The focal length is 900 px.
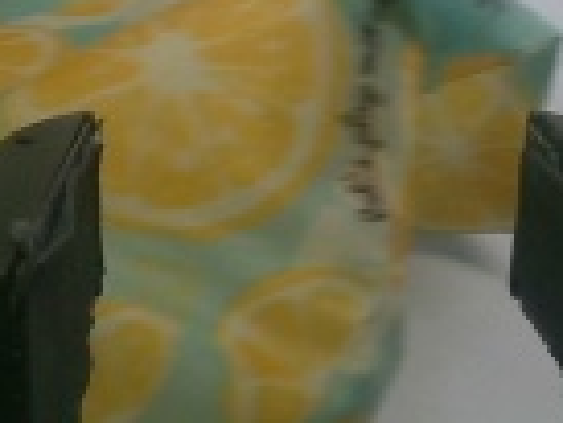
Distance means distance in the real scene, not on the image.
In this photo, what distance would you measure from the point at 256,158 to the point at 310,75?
16mm

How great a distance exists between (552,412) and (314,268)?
9.8 cm

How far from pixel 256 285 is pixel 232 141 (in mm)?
23

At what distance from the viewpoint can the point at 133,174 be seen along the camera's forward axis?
14.0 centimetres

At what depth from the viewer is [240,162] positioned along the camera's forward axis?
0.459ft

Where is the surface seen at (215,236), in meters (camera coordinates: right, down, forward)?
(-0.010, 0.004, 0.140)

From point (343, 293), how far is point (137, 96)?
1.77 inches

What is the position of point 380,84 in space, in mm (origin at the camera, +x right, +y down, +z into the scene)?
(16, -21, 148)

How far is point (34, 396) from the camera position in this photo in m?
0.073

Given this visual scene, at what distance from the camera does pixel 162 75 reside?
14.1 cm

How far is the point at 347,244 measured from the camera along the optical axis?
0.143 m

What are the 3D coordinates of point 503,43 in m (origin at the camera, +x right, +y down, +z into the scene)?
(0.041, -0.032, 0.167)

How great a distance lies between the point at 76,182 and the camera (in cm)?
8.7

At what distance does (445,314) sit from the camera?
0.222 meters

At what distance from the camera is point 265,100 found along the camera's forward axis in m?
0.140

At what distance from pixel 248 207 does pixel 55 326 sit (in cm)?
6.4

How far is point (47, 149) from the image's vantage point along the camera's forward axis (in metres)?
0.089

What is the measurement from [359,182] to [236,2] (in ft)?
0.116
